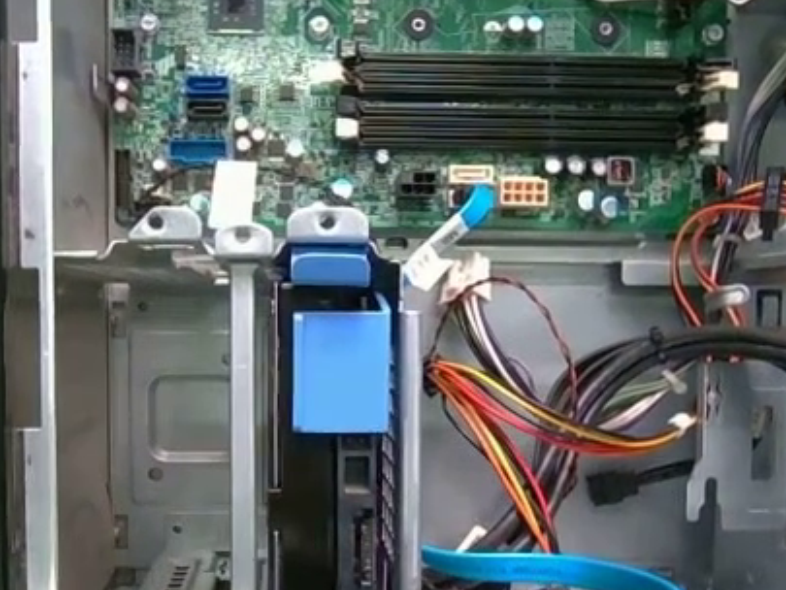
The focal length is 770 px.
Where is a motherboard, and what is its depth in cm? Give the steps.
Position in the image: (389, 35)
Endpoints: (111, 50), (724, 50)
Apparent size = 724 - 111 = 613 px
Real size ≈ 24.2 cm
Depth = focal length × real size / apparent size = 770 × 24.2 / 613 = 30.4 cm
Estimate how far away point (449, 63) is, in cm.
29.8
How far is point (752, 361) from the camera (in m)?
0.27
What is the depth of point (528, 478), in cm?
25.7
